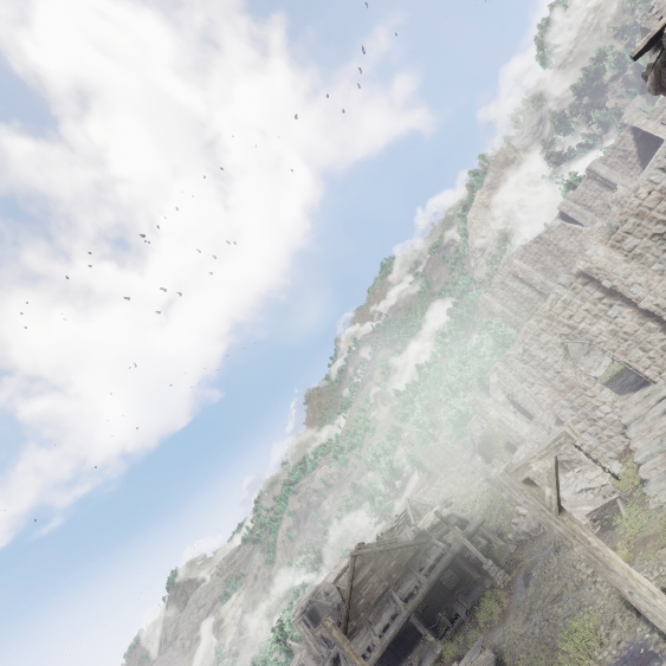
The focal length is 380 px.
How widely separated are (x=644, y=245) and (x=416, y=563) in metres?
21.9

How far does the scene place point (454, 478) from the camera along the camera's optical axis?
72.1 metres

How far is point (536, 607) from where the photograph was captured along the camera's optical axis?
1572 centimetres

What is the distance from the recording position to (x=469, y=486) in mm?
56695

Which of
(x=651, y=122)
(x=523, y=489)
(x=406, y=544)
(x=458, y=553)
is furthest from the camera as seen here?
(x=651, y=122)

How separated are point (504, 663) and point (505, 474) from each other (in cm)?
1484

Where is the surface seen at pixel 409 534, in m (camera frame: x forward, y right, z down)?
(31.77, 6.61, 16.92)

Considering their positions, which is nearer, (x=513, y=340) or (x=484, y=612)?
(x=484, y=612)

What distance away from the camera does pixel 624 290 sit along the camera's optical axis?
1632 centimetres

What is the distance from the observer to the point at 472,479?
57.3m

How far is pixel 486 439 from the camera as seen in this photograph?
118 feet

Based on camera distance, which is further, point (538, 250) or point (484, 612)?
point (538, 250)

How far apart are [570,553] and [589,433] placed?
20.1 ft

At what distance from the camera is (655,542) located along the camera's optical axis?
12623 millimetres

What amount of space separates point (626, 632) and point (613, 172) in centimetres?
4158

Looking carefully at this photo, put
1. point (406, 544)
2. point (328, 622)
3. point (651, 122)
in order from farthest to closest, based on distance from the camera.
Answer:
point (651, 122) > point (406, 544) > point (328, 622)

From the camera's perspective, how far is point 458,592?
21.9 metres

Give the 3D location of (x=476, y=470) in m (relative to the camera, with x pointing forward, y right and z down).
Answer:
(56.36, 21.70, 20.56)

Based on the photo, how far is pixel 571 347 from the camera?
37.4 metres

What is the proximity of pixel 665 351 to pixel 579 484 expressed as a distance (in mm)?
8053

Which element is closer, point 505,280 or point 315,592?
point 505,280

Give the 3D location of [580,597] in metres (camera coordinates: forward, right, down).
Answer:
(13.86, 9.22, 9.81)

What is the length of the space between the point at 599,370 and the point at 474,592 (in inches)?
680
